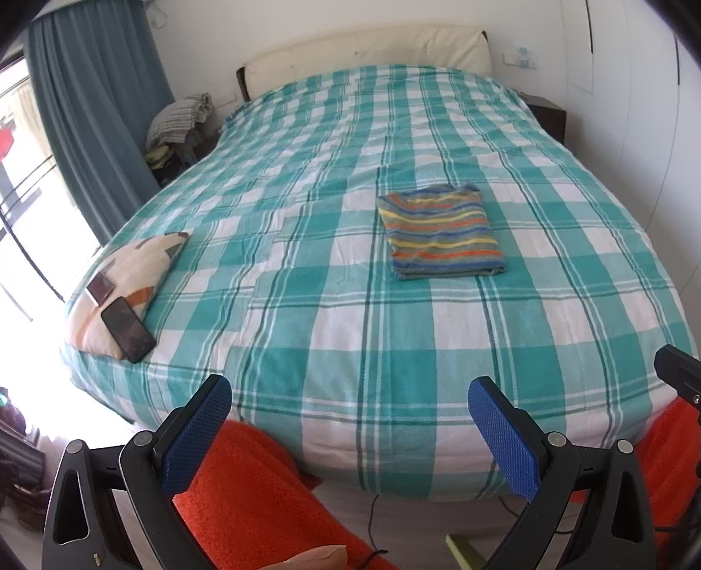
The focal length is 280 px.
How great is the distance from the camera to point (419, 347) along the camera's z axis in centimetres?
35.9

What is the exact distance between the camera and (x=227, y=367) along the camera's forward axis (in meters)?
0.394

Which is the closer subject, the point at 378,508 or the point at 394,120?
the point at 378,508

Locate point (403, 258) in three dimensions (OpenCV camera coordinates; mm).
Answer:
(84, -43, 445)

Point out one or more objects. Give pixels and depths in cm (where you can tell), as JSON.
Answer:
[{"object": "folded striped garment", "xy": [441, 235], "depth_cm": 47.1}, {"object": "black phone", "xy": [128, 329], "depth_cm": 46.0}, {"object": "curtain", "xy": [98, 119]}, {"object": "teal checked bed", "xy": [342, 313], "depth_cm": 42.5}, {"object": "patterned pillow", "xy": [126, 277], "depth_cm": 55.5}]

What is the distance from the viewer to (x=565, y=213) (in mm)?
466

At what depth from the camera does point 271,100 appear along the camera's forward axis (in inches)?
60.58

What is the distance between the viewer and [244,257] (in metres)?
0.577

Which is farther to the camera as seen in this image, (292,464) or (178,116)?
(178,116)

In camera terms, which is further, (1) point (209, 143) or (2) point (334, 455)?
(1) point (209, 143)

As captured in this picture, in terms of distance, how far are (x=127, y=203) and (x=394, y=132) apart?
180.6 cm

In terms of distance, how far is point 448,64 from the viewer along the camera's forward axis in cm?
126.2

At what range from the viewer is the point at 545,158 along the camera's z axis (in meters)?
0.622

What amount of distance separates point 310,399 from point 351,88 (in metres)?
1.588

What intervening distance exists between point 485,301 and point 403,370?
158mm

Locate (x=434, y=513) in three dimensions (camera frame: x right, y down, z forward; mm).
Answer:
(221, 587, 535)

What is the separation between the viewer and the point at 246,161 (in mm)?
1086

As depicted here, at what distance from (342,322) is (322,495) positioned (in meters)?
0.566
